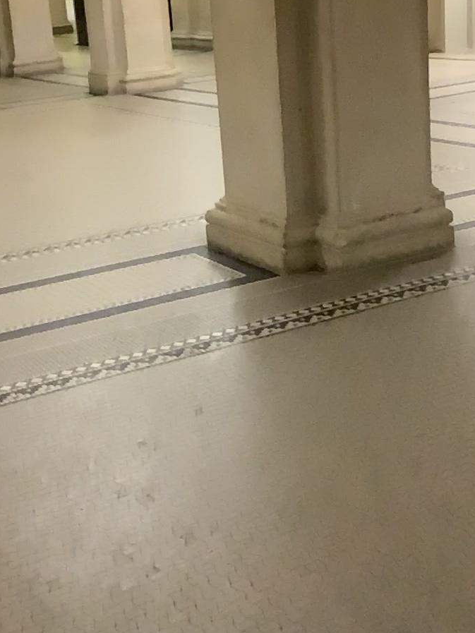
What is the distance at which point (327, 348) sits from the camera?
14.4 ft

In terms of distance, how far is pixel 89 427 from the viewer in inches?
150

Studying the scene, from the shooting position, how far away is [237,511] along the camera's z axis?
10.4 ft

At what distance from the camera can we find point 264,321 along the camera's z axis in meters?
4.75

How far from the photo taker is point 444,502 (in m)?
3.15

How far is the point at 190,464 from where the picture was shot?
11.4ft
